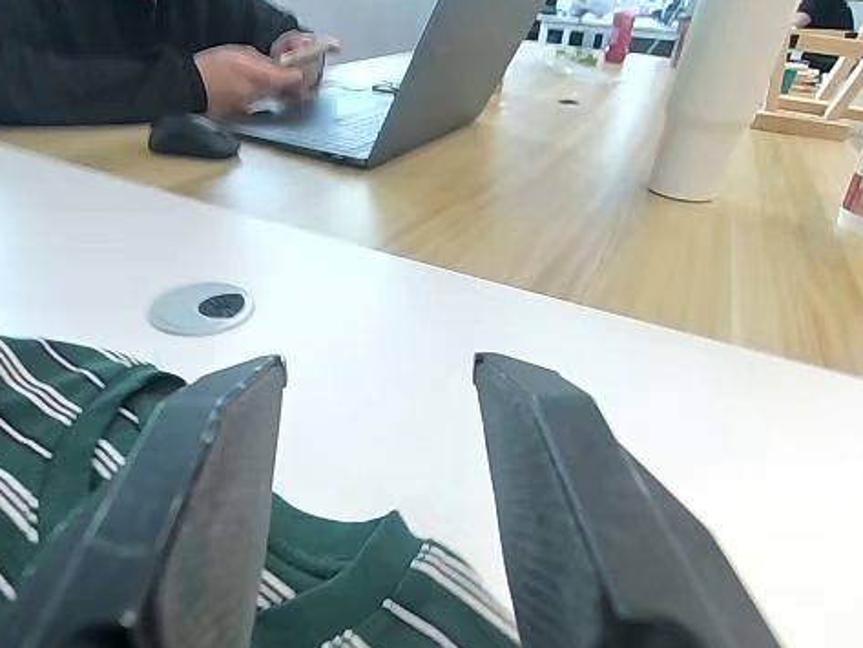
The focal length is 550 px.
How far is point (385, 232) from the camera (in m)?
0.457
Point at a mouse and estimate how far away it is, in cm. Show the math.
Pixel: (188, 134)
Edges: (151, 131), (238, 140)
Size in the image = √((238 - 151)² + (140 - 131)²) = 87 px
Physical size ≈ 9.1 cm
Depth = focal length × physical size / size in the image = 550 × 9.1 / 87 = 57.5 cm
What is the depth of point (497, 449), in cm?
8.6
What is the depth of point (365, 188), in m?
0.545
